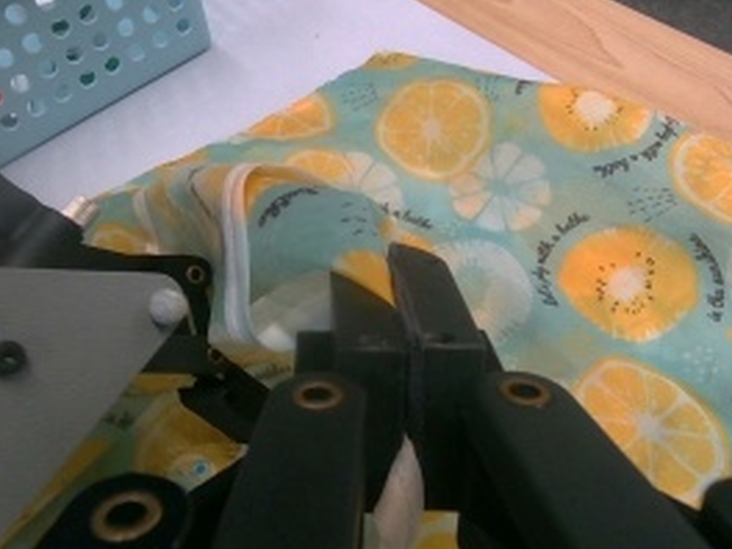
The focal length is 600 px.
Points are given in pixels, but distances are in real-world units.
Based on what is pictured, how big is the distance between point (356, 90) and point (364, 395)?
242 mm

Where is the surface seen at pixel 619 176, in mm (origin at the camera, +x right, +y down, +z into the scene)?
(102, -40, 248)

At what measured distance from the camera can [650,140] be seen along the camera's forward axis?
0.25 meters

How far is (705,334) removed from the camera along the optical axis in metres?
0.22

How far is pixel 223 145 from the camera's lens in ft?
0.88

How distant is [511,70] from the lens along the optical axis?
315mm

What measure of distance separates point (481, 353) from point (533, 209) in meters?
0.19

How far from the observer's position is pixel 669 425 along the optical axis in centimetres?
20.8

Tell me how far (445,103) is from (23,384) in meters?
0.23

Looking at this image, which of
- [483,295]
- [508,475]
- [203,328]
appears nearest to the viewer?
[508,475]

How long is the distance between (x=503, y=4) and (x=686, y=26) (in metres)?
1.15

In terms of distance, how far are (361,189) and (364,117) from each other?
4.2 centimetres

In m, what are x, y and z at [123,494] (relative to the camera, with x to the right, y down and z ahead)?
(-0.024, 0.022, 0.058)

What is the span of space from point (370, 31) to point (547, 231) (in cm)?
16.7

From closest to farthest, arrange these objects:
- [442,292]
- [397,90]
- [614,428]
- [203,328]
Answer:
[442,292] < [203,328] < [614,428] < [397,90]

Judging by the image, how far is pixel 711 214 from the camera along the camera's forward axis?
0.23 meters

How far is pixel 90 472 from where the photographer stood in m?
0.21

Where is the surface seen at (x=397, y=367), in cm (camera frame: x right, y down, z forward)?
(0.4, 1.3, 8.3)

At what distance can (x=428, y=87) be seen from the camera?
0.28 meters

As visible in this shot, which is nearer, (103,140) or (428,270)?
(428,270)

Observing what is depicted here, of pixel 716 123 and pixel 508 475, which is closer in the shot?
pixel 508 475

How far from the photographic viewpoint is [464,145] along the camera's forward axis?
271 millimetres

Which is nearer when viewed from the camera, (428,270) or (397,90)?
(428,270)
